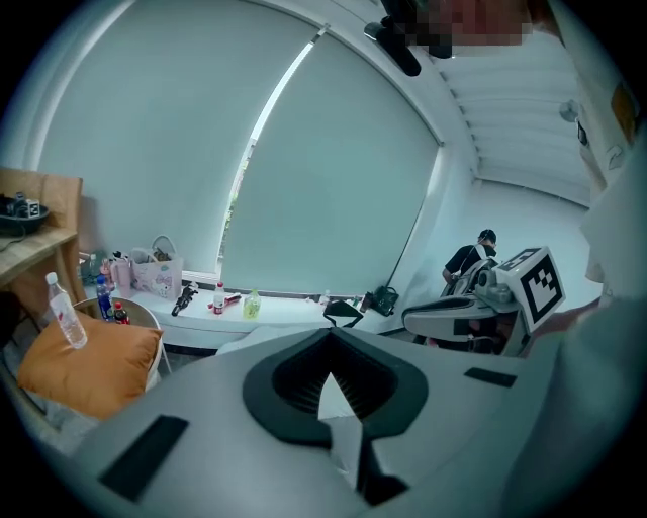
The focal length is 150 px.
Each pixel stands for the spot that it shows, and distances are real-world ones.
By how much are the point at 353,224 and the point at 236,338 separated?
3.947 ft

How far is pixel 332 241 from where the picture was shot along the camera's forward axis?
1.189 metres

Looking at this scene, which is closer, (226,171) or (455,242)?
(226,171)

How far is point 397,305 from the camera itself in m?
1.622

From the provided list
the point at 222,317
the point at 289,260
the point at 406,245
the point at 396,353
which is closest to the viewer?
the point at 396,353

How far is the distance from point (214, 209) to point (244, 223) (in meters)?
0.195

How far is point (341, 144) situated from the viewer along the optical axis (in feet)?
3.121

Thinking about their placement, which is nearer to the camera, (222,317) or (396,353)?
(396,353)

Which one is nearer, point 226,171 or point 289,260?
point 226,171

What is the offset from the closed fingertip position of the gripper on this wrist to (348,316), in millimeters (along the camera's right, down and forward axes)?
(191, 494, 1202)

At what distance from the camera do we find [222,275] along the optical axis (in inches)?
35.38

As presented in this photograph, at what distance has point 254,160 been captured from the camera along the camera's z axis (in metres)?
0.765

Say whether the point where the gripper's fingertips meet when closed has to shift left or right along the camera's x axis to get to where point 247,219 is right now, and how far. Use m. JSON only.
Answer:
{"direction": "left", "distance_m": 0.494}

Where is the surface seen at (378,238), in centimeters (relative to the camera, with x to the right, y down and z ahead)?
(49.9, -16.6, 140.4)

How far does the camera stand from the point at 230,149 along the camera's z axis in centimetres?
68.3

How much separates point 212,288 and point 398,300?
5.952 feet

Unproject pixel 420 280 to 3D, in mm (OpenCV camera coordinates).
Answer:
(1136, 305, 1665)

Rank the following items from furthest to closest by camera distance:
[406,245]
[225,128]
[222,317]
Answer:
[406,245] > [222,317] > [225,128]

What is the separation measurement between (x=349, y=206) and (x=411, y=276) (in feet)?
3.546

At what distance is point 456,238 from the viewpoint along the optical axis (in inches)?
70.32

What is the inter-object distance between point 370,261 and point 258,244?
1.023 m

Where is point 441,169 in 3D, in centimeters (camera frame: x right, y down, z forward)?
(132.6, -99.5, 137.1)

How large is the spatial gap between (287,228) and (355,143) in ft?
2.699

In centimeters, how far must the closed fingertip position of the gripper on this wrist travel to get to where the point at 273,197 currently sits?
95.0

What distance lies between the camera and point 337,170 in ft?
3.318

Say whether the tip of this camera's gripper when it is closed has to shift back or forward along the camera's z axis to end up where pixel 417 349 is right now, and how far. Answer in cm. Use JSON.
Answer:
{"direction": "back", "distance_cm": 4.5}

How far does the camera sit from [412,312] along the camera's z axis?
0.158 meters
